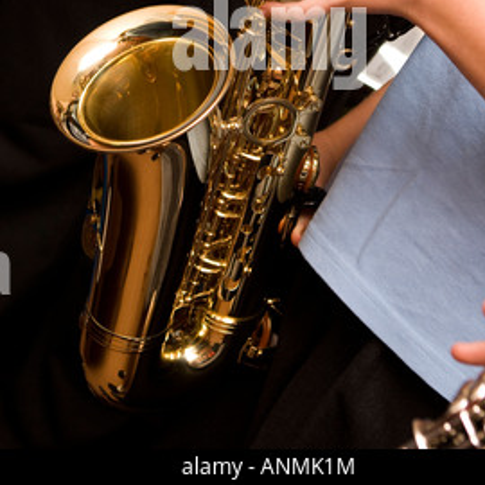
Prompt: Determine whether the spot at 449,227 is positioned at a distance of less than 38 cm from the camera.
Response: No

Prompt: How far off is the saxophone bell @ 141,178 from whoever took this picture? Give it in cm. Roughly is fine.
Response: 101 cm

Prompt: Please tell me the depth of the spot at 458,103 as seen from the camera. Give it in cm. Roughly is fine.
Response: 91 cm

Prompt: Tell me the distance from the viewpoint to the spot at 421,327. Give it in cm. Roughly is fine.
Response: 89 cm

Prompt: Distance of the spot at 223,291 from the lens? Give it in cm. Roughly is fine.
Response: 105 cm

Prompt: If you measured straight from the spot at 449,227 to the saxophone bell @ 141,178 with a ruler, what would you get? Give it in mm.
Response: 227 mm

